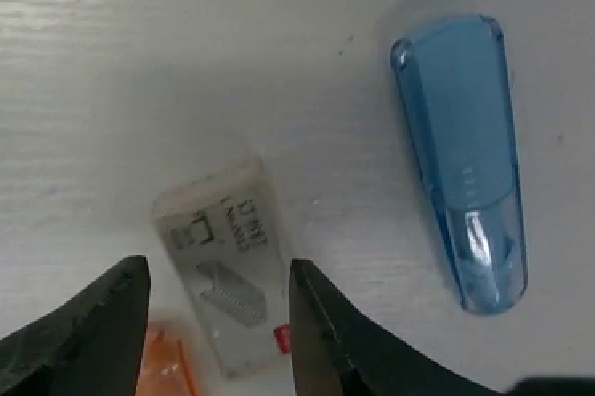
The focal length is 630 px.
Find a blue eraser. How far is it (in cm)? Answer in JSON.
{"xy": [448, 64], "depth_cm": 15.2}
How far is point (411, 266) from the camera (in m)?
0.183
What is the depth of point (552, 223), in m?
0.182
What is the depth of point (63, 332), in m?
0.096
